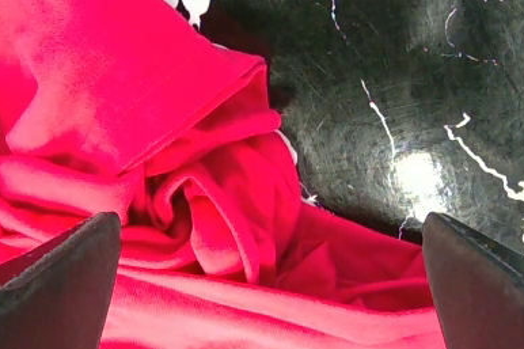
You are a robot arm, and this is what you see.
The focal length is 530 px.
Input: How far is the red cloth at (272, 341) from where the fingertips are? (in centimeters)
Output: 7.7
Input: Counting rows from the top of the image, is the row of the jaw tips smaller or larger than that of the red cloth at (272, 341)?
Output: smaller
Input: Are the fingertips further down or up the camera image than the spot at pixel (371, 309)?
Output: up
